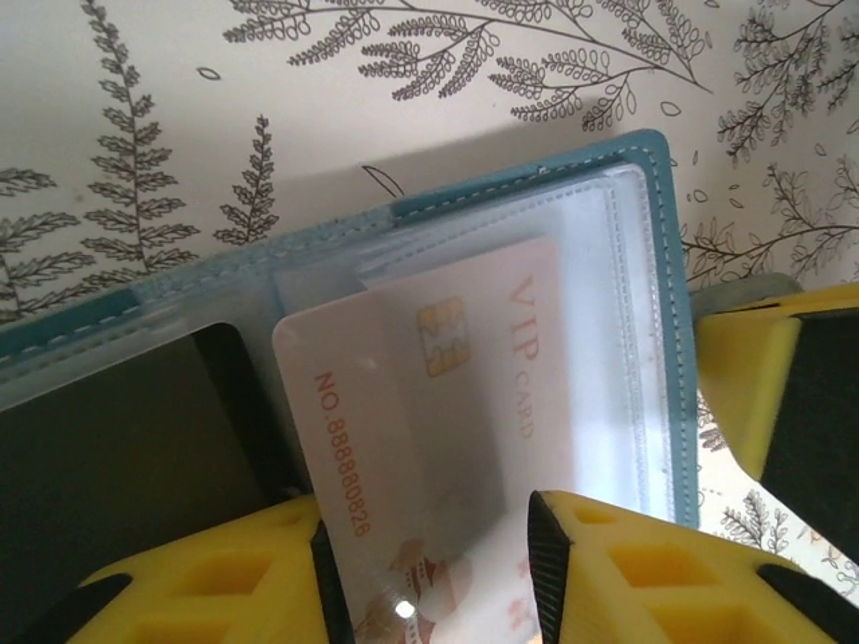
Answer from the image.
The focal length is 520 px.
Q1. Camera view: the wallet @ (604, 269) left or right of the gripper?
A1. Right!

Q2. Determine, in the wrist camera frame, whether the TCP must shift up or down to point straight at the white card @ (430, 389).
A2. It's up.

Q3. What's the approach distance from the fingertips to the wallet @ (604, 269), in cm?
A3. About 3.2 cm along the axis.

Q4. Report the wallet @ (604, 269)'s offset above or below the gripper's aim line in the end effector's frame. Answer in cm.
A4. Shift 3.5 cm up.

